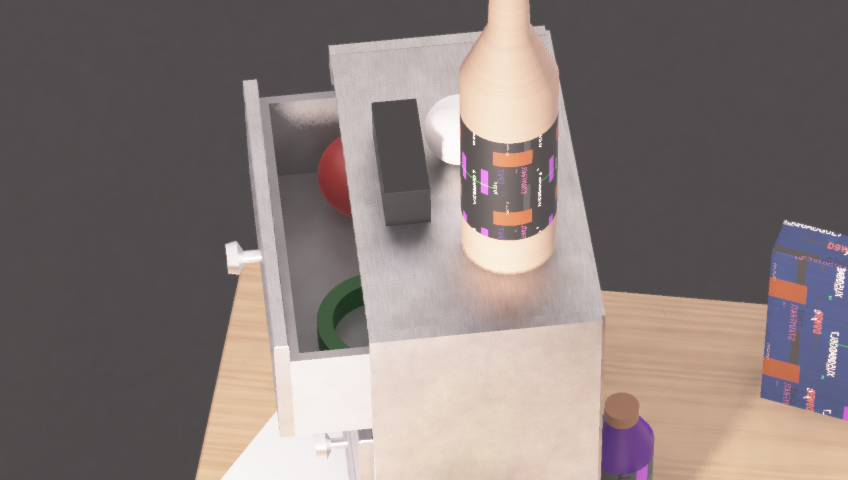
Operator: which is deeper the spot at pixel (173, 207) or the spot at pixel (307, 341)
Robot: The spot at pixel (173, 207).
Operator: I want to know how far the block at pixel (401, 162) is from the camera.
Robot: Looks like 2.95 m.
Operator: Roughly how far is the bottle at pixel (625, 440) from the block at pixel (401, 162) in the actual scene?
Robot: Somewhere around 0.36 m.
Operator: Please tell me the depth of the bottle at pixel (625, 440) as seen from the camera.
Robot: 3.15 m, roughly.
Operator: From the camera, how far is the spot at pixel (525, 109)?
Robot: Somewhere near 2.78 m.
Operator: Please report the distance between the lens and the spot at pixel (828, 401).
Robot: I'd estimate 3.30 m.
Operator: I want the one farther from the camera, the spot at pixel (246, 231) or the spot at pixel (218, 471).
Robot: The spot at pixel (246, 231), it's more distant.
